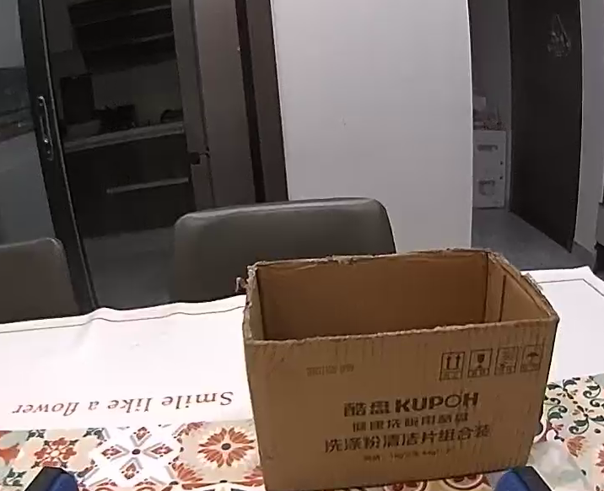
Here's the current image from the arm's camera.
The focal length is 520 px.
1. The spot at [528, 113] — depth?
332.0 cm
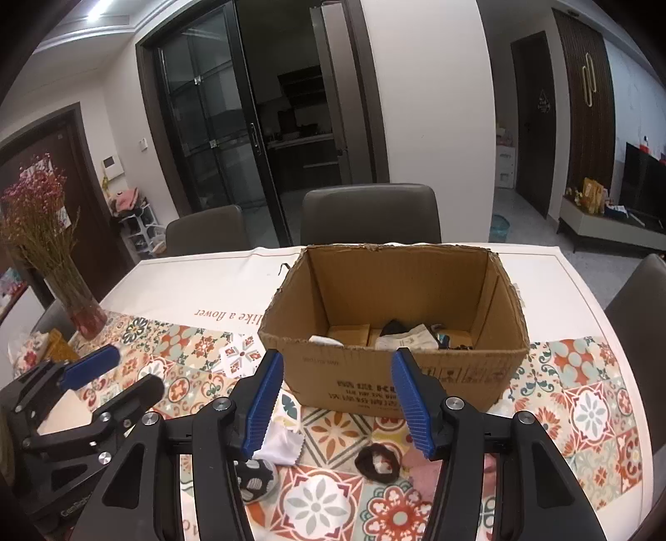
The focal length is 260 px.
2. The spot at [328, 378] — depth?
23.4 cm
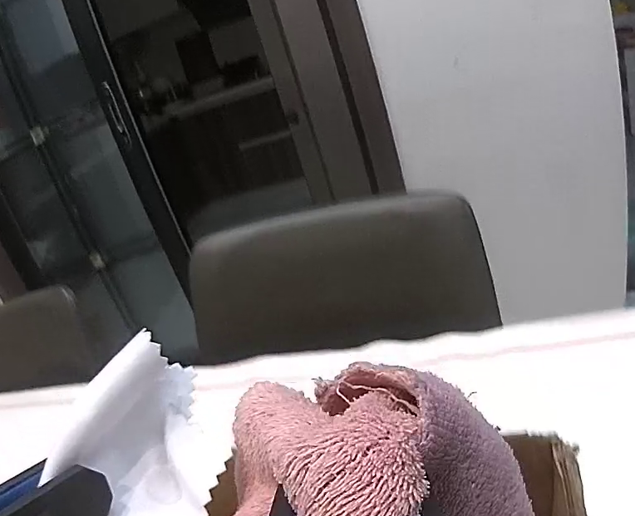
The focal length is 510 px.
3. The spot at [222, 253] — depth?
64.2 cm
